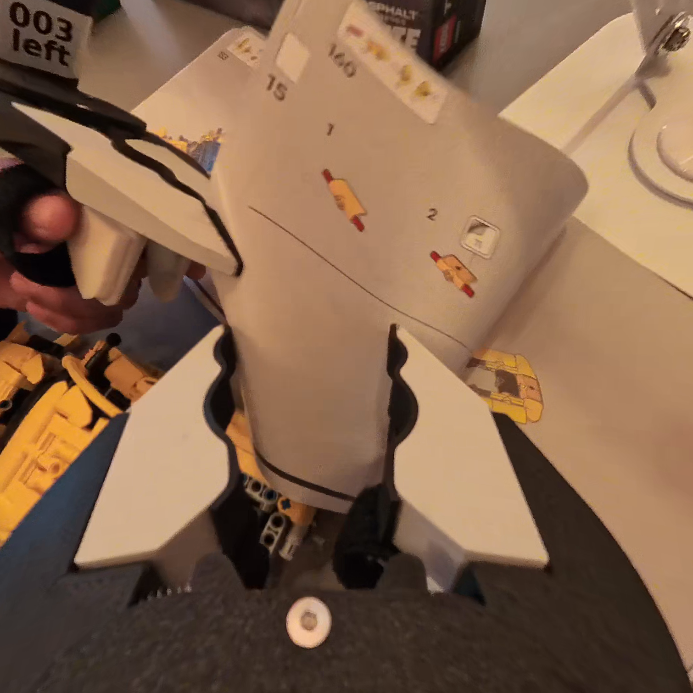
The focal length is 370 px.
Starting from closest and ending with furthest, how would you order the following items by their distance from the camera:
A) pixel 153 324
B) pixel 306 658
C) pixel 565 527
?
pixel 306 658 → pixel 565 527 → pixel 153 324

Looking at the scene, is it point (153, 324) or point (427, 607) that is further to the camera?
point (153, 324)

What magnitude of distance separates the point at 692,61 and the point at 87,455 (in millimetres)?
377

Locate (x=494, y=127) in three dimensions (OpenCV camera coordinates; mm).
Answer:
(50, -76, 139)

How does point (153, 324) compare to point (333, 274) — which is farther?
point (153, 324)

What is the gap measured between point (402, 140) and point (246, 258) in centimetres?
6.4

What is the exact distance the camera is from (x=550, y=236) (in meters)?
0.169

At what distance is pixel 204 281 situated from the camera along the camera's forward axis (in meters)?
0.245

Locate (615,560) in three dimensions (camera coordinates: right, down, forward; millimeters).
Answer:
(43, 35, 63)

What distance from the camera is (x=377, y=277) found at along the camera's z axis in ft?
0.431

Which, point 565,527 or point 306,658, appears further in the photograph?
point 565,527

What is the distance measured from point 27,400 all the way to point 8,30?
6.99 inches

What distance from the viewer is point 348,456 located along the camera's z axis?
0.141 meters

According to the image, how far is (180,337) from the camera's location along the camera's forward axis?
0.247 meters

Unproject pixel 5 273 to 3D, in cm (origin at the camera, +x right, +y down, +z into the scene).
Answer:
(-18.2, -3.9, 18.3)

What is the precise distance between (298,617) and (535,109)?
0.319m

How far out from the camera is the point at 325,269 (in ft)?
0.417

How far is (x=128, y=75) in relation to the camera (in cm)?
37.1

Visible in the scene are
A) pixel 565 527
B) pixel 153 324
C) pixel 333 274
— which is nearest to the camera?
pixel 565 527

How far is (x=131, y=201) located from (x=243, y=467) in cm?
11.2

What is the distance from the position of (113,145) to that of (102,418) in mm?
113

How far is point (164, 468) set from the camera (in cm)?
7.2

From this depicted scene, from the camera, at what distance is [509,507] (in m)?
0.070
